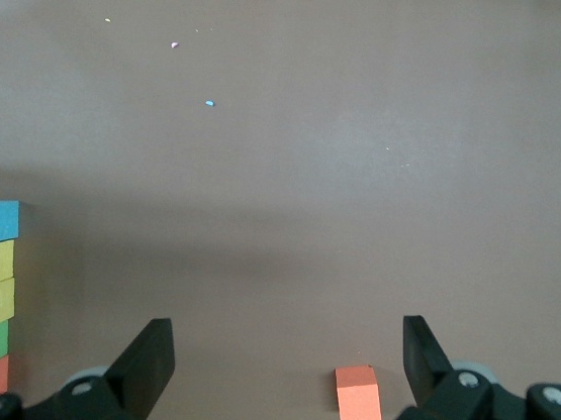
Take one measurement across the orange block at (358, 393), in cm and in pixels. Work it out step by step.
True span ≈ 6.1 cm
Edge pixels: (337, 396), (378, 391)
Span in pixels = √((378 - 337)² + (396 - 391)²) = 41 px
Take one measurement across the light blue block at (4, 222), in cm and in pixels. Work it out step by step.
True span ≈ 6.0 cm
Edge pixels: (4, 201), (4, 240)
Span in pixels = 240 - 201 = 39 px
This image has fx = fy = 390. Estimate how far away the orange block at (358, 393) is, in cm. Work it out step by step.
Distance from the camera = focal length × true span / span in pixels = 390 × 6.1 / 41 = 58.0 cm
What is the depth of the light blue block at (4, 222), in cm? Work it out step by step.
Distance from the camera = focal length × true span / span in pixels = 390 × 6.0 / 39 = 60.0 cm
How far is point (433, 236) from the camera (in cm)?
62.1
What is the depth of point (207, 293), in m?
0.621
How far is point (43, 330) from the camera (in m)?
0.620
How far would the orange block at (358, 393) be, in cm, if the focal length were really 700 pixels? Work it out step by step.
Distance from the camera = focal length × true span / span in pixels = 700 × 6.1 / 41 = 104.1 cm
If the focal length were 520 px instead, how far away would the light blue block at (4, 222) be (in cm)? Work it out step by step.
Distance from the camera = focal length × true span / span in pixels = 520 × 6.0 / 39 = 80.0 cm
